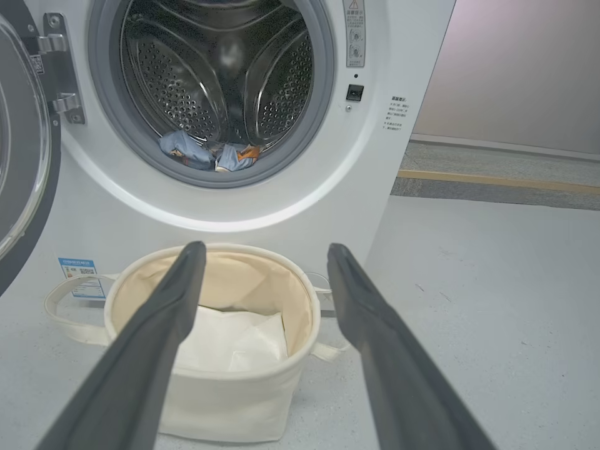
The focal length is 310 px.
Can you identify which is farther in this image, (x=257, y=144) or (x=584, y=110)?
(x=584, y=110)

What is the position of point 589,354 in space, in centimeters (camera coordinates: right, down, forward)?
(68.1, 30.5, 75.0)

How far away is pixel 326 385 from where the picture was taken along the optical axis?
23.32 inches

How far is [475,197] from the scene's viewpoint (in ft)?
4.475

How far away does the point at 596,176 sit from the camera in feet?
4.830

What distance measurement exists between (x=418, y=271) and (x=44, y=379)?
895 millimetres

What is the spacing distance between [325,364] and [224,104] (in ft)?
1.713

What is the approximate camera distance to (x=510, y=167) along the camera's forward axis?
142.1 cm

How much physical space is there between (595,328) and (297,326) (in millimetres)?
840

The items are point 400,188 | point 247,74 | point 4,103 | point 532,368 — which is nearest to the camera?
point 4,103

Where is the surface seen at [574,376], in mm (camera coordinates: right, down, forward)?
(597, 330, 694)

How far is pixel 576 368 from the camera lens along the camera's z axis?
2.334 ft

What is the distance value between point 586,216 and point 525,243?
0.518 meters

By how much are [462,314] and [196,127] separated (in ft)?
2.486

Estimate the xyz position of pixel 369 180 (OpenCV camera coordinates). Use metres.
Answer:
(0.112, -0.073, 0.518)

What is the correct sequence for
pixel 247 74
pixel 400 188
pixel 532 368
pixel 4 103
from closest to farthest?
pixel 4 103 → pixel 247 74 → pixel 532 368 → pixel 400 188

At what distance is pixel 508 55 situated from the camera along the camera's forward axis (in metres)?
1.293

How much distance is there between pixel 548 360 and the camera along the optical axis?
721 mm

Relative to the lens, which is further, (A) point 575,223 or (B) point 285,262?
(A) point 575,223

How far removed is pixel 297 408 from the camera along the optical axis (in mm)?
548

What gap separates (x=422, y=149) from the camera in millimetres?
1416

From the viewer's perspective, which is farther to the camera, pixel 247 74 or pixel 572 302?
pixel 572 302

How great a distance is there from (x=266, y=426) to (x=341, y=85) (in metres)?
0.507
